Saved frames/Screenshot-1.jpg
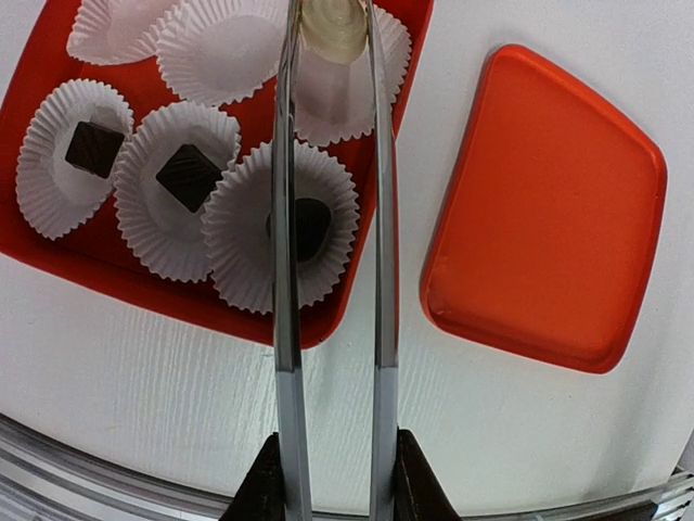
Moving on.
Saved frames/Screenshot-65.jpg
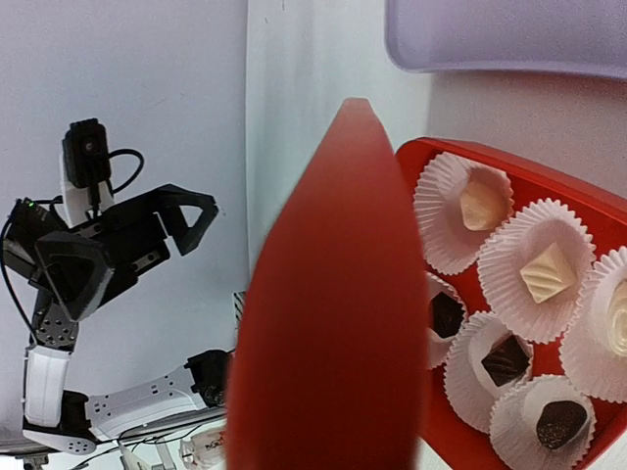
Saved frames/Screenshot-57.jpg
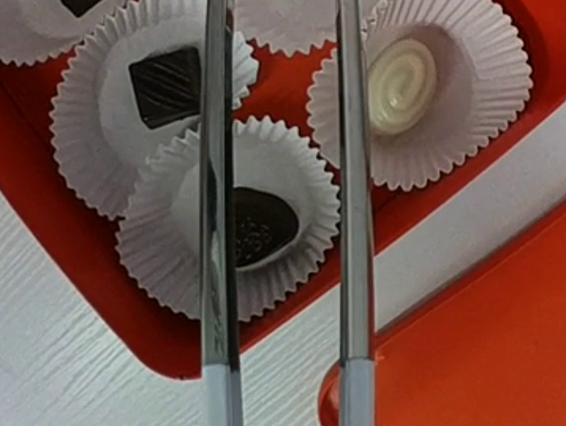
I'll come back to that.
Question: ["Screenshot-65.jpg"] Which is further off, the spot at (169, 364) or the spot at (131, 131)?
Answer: The spot at (169, 364)

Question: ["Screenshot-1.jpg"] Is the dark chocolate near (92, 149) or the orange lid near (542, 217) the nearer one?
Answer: The dark chocolate

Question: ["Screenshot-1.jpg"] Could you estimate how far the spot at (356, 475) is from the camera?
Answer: 21.6 cm

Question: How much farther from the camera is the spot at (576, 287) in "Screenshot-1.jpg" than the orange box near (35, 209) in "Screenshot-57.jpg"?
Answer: 5.0 cm

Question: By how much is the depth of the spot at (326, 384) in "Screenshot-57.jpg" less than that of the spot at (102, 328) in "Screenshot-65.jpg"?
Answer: 33.6 cm

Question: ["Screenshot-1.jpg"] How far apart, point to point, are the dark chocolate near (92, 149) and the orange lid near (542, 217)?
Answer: 26.4 cm

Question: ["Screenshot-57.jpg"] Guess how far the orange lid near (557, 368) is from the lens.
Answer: 22.5 cm

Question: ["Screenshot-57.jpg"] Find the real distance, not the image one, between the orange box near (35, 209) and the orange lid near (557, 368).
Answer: 23.0 cm

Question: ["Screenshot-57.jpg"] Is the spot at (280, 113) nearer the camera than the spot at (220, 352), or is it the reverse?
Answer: The spot at (220, 352)

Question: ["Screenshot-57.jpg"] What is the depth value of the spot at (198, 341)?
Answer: 19.1 cm

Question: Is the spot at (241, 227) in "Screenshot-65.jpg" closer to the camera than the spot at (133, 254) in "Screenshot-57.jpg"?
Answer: No

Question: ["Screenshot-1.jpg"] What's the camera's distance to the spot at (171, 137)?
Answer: 17.1 cm

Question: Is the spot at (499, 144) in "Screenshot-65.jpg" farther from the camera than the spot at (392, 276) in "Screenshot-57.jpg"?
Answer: No

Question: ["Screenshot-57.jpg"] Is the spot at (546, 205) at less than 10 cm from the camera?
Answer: No

